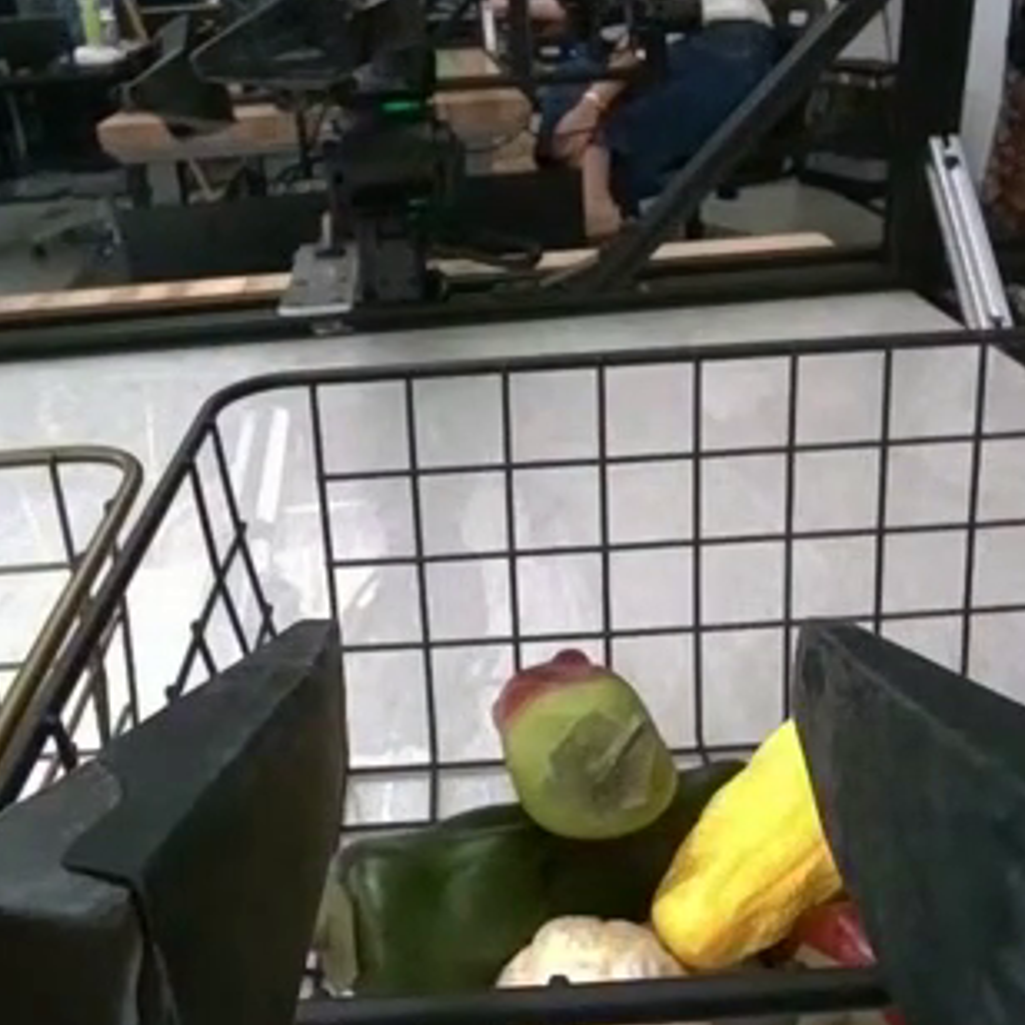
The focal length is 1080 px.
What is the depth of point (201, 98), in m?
0.569
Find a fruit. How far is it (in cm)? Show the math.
Location: (587, 760)
Endpoints: (539, 666), (622, 833)
Apparent size = √((622 − 539)² + (833 − 666)²) = 186 px
Actual size ≈ 4.3 cm
Distance from the camera = focal length × actual size / apparent size = 1080 × 4.3 / 186 = 25.0 cm
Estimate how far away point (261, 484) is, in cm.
54.7
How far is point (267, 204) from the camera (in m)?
1.928
